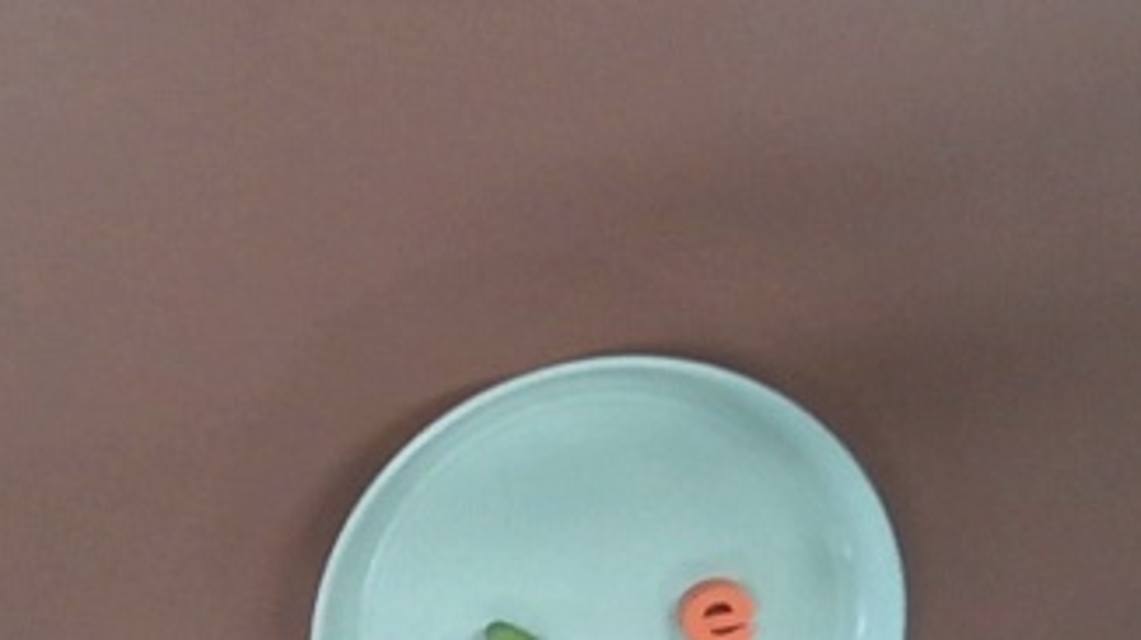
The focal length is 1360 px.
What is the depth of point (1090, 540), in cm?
47.5
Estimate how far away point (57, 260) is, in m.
0.415
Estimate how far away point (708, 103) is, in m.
0.422
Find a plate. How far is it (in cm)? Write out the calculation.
Pixel: (582, 491)
Endpoints: (313, 634), (901, 634)
Span in pixels = 901 - 313 = 588 px
Physical span: about 19.5 cm
Distance from the camera = focal length * physical span / span in pixels = 1360 * 19.5 / 588 = 45.1 cm
